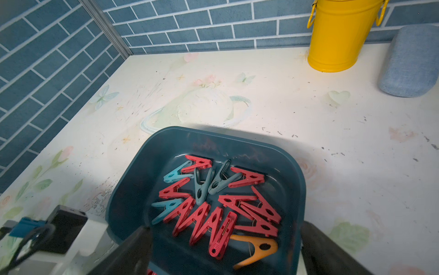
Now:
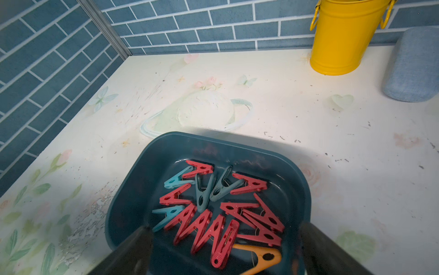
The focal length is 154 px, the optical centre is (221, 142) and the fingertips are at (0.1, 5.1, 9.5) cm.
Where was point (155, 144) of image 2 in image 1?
[154, 138]
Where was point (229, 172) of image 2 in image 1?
[227, 166]
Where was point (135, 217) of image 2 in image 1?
[134, 210]
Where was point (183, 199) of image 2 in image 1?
[182, 193]
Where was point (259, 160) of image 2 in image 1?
[256, 154]
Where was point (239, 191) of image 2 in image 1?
[237, 184]
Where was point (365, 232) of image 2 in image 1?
[359, 223]
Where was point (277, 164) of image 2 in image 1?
[275, 158]
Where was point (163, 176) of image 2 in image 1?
[162, 170]
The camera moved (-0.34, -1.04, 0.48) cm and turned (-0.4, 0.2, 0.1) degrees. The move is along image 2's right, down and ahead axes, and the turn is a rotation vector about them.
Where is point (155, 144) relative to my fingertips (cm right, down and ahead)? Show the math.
Same point in image 1: (154, 138)
Lens distortion: small
Without the rotation = (154, 138) rotated by (0.4, -0.2, -0.1) degrees = (153, 137)
Parallax in y = 137 - 144 = -7 px, too small to triangulate
Depth by eye: about 26.2 cm
Right of the camera = (x - centre x) * depth / focal length = (155 - 221) * 26.2 / 154 = -11.2 cm
Down from the camera = (y - centre y) * depth / focal length = (144 - 142) * 26.2 / 154 = 0.3 cm
Offset = (right, down, depth) - fingertips = (-11.2, 0.3, 26.2) - (0.1, 5.1, 9.5) = (-11.3, -4.8, 16.7) cm
Would the fingertips close on that exact spot? no
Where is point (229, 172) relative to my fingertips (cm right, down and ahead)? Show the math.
Same point in image 1: (227, 166)
Lens distortion: small
Without the rotation = (227, 166) rotated by (0.4, -0.2, -0.1) degrees = (226, 165)
Parallax in y = 165 - 172 = -7 px, too small to triangulate
Depth by eye: about 26.5 cm
Right of the camera: about 1.3 cm
Down from the camera: about 4.8 cm
Offset = (right, down, depth) - fingertips = (1.3, 4.8, 26.5) - (0.1, 5.1, 9.5) = (1.2, -0.3, 17.0) cm
Would the fingertips close on that exact spot? no
